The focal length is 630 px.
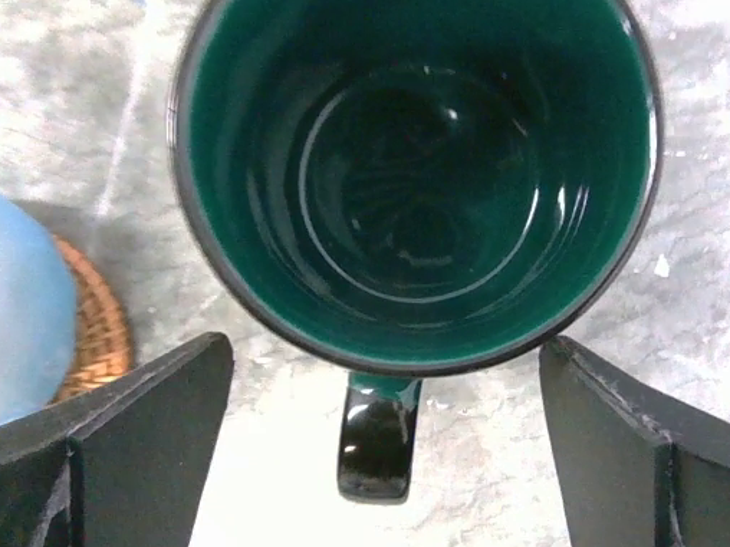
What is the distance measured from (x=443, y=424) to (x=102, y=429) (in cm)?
13.2

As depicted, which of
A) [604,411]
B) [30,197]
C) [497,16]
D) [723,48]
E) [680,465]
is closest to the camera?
[680,465]

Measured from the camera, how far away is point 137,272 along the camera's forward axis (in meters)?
0.21

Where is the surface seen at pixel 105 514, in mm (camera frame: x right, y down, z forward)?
(-36, 34, 90)

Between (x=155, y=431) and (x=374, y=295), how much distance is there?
0.08m

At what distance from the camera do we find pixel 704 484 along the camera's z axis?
6.7cm

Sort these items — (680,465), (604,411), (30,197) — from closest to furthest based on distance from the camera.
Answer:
(680,465)
(604,411)
(30,197)

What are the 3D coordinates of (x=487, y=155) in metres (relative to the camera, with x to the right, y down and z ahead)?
(0.034, -0.032, 0.170)

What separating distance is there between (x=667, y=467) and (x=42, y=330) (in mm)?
168

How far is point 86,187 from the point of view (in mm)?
214

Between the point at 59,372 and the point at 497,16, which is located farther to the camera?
the point at 59,372

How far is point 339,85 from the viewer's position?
0.17m

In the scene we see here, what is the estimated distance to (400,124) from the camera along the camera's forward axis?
175mm

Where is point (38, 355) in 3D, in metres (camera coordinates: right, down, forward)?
(-0.092, 0.023, 0.182)

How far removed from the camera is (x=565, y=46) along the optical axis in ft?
0.42

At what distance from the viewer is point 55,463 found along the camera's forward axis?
7.9cm

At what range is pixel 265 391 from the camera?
20.9 cm

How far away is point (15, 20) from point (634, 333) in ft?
0.76

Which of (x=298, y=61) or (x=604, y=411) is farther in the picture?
(x=298, y=61)

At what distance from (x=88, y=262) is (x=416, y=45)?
129mm

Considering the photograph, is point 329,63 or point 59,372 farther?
point 59,372

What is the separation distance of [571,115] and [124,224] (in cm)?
14.8

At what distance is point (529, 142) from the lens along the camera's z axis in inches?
6.27
